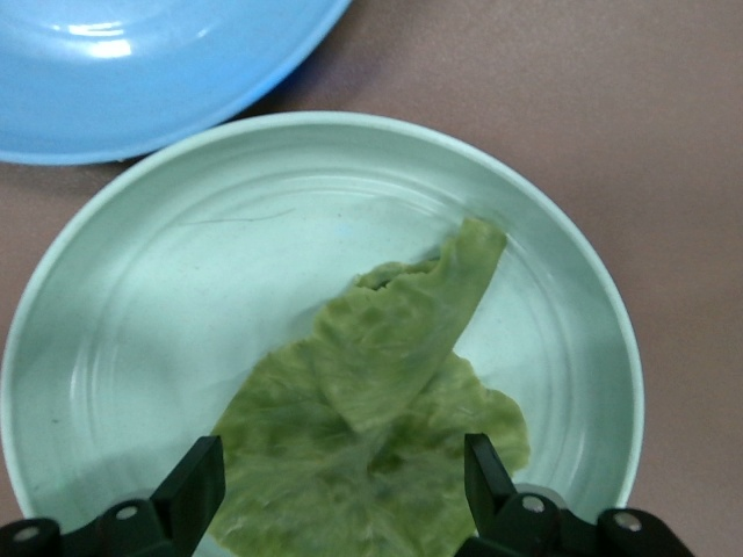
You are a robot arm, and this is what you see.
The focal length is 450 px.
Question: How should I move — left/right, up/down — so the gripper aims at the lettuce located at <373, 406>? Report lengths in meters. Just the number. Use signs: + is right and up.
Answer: (0.010, 0.020)

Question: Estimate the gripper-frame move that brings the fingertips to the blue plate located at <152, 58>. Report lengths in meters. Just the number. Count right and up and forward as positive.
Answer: (-0.058, 0.131, -0.009)

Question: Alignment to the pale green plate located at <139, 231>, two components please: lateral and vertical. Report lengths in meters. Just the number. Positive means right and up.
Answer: (-0.061, 0.077)

